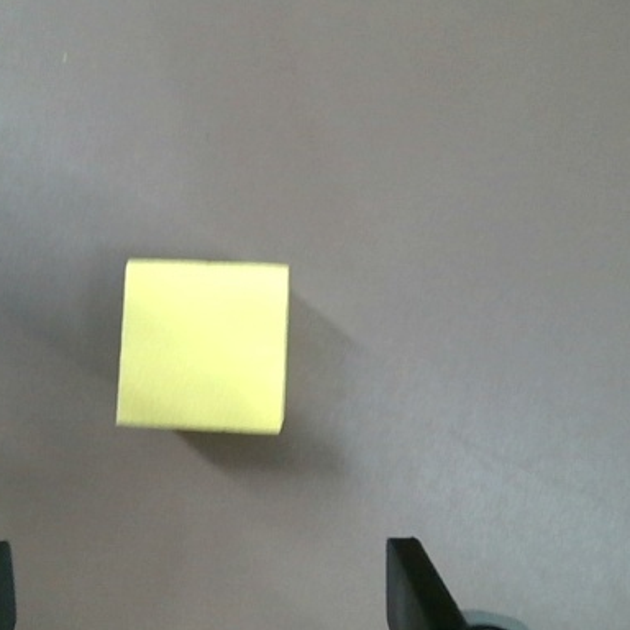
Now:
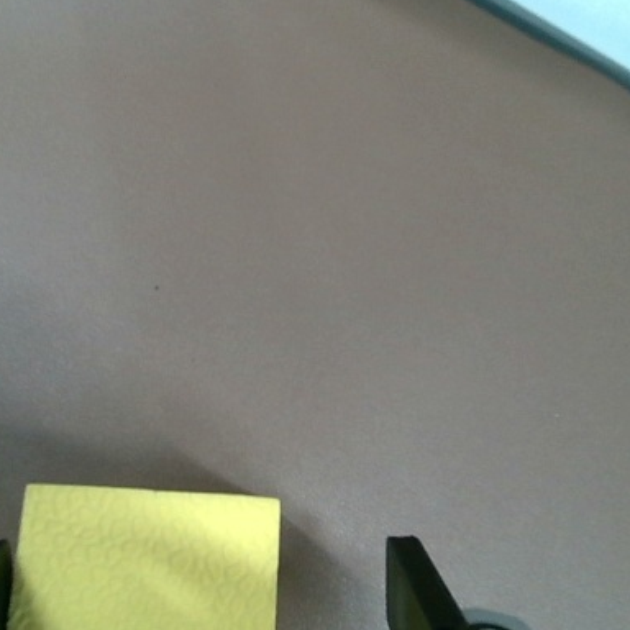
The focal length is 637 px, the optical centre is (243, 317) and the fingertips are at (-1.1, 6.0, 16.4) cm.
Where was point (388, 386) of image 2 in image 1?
[385, 207]
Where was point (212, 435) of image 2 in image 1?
[251, 242]
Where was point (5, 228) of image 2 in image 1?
[92, 96]
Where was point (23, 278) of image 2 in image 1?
[108, 133]
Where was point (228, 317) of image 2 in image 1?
[262, 155]
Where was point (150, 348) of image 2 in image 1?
[204, 181]
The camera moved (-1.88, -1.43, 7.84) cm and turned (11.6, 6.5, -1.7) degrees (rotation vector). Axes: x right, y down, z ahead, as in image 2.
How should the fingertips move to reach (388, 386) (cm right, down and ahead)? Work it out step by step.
Match in image 1: (385, 207)
Lens distortion: small
With the camera's turn undone = (385, 207) rotated by (-11.6, -6.5, 1.7) degrees = (310, 341)
Shift in x = 310 - 388 = -78 px
Pixels from centre = 310 - 243 = 67 px
Depth = (focal length · move right - pixels from centre · move ahead) / shift = (637 · (-1.88) - 67 · 7.84) / (-78) = (-1197.56 - 525.28) / (-78) = -1722.84 / (-78) = 22.1 cm
Right of the camera = (x - centre x) · depth / focal length = (388 - 243) · 22.1 / 637 = 5.0 cm
Down from the camera = (y - centre y) · depth / focal length = (386 - 317) · 22.1 / 637 = 2.4 cm
Offset = (right, down, depth) - fingertips = (5.0, 2.4, 22.1) - (-1.1, 6.0, 16.4) = (6.1, -3.6, 5.7) cm
Would closing now pinch that exact spot? no
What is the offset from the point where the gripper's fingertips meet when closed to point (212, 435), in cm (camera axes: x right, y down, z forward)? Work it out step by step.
Match in image 1: (251, 242)
Lens distortion: small
With the camera's turn undone = (251, 242) rotated by (-11.6, -6.5, 1.7) degrees = (179, 371)
Shift in y = 371 - 435 = -64 px
Pixels from centre = 371 - 317 = 54 px
Depth = (focal length · move down - pixels from centre · move ahead) / shift = (637 · (-1.43) - 54 · 7.84) / (-64) = (-910.91 - 423.36) / (-64) = -1334.27 / (-64) = 20.8 cm
Right of the camera = (x - centre x) · depth / focal length = (212 - 243) · 20.8 / 637 = -1.0 cm
Down from the camera = (y - centre y) · depth / focal length = (435 - 317) · 20.8 / 637 = 3.9 cm
Offset = (right, down, depth) - fingertips = (-1.0, 3.9, 20.8) - (-1.1, 6.0, 16.4) = (0.1, -2.1, 4.4) cm
Would closing now pinch that exact spot? no
